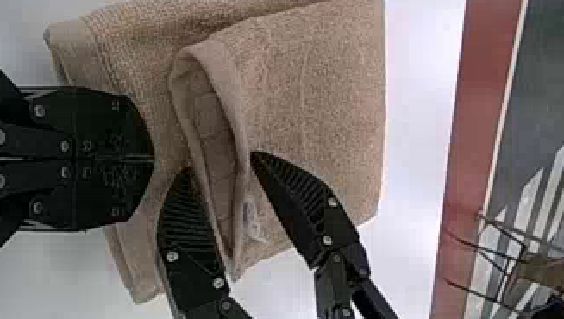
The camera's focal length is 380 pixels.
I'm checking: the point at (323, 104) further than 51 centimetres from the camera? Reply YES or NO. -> NO
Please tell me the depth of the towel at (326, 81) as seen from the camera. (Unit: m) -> Around 0.244 metres
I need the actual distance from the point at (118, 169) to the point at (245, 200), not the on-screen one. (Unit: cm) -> Around 8.6 centimetres
